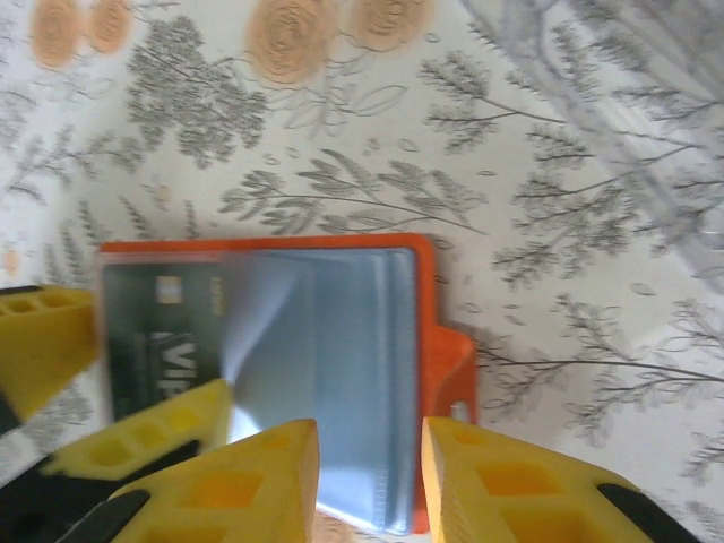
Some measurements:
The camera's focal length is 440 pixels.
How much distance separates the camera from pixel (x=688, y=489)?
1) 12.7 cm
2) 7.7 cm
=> 1)
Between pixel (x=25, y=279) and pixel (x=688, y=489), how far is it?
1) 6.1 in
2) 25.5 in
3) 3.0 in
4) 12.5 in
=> 4)
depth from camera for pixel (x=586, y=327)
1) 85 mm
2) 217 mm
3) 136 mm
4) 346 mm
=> 3)
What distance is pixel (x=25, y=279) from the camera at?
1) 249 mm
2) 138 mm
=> 1)
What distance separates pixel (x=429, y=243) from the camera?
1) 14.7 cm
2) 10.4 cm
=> 1)
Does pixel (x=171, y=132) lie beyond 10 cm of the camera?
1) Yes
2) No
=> 1)
